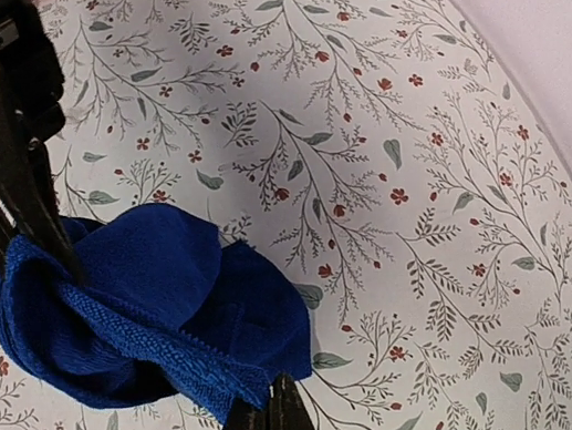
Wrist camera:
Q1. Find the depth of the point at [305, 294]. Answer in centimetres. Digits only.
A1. 31.2

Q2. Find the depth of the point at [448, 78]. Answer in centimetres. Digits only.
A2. 39.0

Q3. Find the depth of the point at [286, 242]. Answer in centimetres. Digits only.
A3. 32.4

